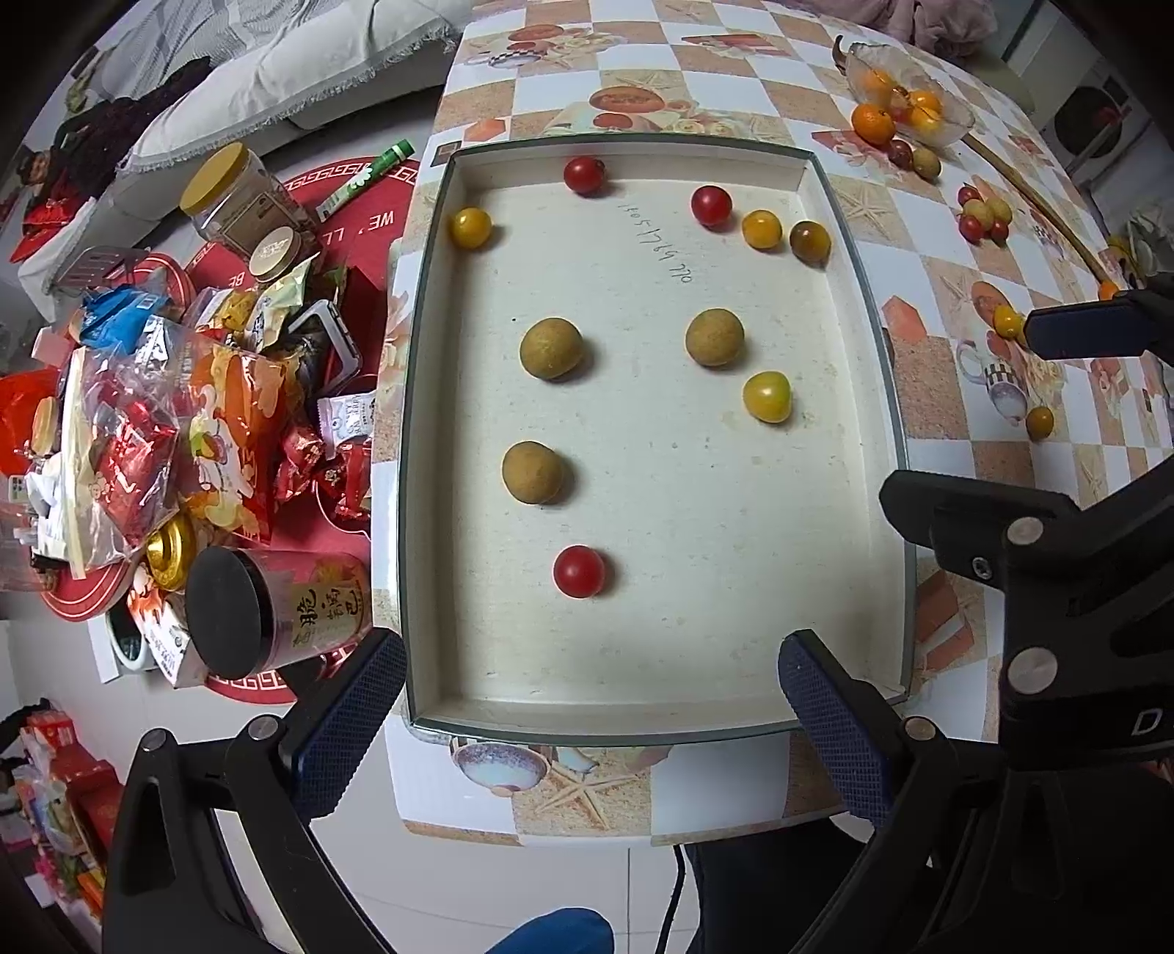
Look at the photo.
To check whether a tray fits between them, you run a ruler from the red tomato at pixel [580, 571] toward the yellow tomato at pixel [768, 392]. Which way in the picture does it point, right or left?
Right.
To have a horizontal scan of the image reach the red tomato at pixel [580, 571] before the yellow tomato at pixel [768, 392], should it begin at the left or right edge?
Left.
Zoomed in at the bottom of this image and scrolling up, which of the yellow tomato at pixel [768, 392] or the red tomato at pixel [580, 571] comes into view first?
The red tomato.
